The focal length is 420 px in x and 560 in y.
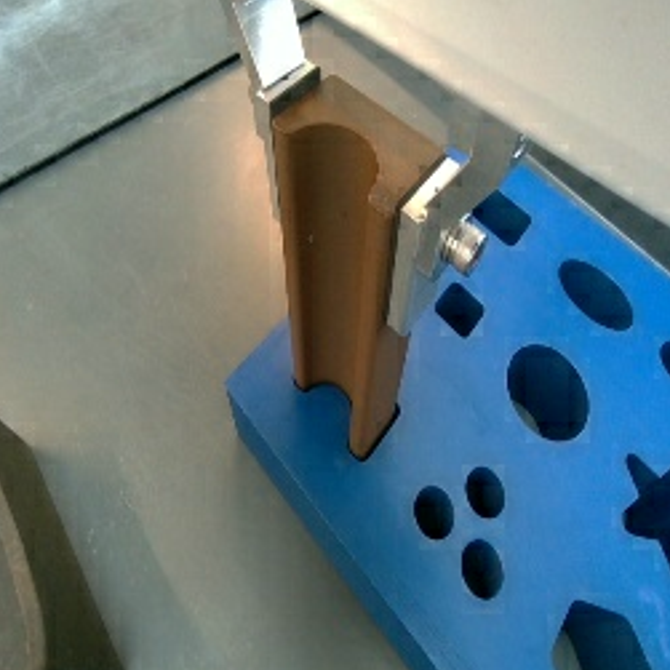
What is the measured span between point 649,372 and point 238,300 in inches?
9.77

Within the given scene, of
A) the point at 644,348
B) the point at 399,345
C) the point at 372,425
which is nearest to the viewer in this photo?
the point at 399,345

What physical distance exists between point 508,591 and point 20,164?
399 millimetres

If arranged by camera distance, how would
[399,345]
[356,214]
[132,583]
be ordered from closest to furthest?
[356,214]
[399,345]
[132,583]

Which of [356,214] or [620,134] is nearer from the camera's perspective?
[620,134]

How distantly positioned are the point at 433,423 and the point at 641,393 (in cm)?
11.5

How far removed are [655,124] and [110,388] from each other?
27.4cm

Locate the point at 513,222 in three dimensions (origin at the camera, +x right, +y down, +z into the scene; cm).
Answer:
(12.1, -5.7, 28.3)

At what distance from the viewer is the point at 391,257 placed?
0.362 ft

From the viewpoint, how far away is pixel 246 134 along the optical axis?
0.361m

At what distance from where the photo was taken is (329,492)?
0.623 ft

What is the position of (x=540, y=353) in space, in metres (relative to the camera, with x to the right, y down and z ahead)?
(0.115, 0.008, 0.234)

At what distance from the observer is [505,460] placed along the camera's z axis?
0.660ft

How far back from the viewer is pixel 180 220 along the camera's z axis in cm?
31.6

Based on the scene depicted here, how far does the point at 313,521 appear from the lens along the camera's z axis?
0.669 ft

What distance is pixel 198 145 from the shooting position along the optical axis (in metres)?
0.352

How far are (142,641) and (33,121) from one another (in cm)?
30.9

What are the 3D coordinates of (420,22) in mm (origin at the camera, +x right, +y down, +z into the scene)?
(17, -46, 81)

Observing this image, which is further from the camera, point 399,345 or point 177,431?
point 177,431

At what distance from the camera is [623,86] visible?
0.063m

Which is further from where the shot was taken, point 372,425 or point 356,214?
point 372,425

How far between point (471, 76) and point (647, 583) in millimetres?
191

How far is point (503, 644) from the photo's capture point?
168 mm
